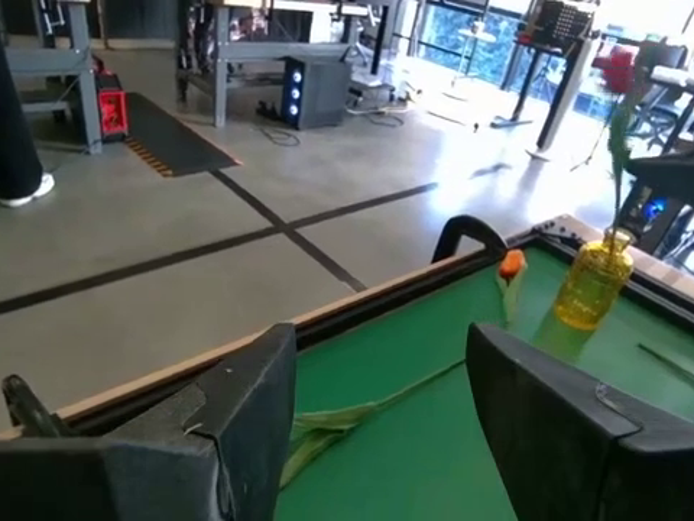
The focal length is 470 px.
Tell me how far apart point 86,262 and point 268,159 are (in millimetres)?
1434

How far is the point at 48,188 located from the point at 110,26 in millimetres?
3380

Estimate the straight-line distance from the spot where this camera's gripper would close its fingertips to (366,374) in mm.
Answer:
383

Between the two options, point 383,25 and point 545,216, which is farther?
point 383,25

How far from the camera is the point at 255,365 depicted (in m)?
0.082

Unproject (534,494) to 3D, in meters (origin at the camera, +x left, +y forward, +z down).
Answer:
(-0.031, 0.077, 0.038)

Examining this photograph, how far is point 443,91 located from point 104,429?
5164mm

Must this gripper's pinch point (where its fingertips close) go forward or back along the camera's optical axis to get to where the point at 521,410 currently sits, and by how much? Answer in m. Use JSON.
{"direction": "back", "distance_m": 0.030}

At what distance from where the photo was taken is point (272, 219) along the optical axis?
7.912 feet

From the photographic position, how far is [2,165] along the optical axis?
2.052 metres

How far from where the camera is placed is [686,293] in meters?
0.712

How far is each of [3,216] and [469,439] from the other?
2.351 metres

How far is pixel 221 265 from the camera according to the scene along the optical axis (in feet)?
6.589

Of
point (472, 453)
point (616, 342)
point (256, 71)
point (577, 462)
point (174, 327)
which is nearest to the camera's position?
point (577, 462)

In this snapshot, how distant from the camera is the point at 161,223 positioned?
7.248ft

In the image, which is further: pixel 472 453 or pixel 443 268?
pixel 443 268

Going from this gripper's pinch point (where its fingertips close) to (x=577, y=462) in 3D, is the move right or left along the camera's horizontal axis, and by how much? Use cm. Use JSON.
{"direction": "right", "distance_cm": 2.4}

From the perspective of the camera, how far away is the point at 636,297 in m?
0.681

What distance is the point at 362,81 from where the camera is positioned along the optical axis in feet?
14.023

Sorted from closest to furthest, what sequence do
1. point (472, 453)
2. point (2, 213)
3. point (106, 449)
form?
point (106, 449), point (472, 453), point (2, 213)

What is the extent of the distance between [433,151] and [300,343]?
3393mm

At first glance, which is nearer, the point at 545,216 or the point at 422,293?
the point at 422,293

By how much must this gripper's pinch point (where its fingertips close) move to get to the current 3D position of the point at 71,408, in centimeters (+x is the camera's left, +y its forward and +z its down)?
(23.3, 26.5, 10.1)

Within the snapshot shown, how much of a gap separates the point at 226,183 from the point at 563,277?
2.252 metres

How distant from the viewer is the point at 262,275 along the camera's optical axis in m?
1.994

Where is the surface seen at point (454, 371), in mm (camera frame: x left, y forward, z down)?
(-115, 503, 119)

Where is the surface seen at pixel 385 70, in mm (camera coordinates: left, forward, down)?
(-403, 4970, -2010)
